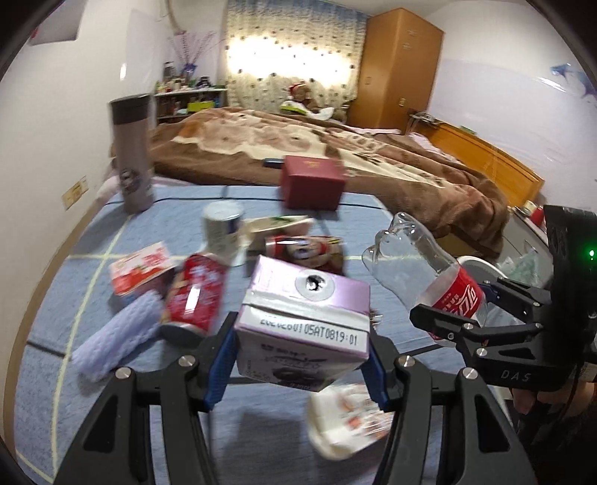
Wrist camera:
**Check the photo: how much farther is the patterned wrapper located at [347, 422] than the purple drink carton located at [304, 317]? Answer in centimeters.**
5.7 cm

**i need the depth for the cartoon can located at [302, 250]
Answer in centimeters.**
23.9 cm

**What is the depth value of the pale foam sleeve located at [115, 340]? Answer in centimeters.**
14.1 cm

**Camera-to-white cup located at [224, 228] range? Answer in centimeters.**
24.3 cm

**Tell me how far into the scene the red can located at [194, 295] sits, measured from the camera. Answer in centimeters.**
17.1 cm

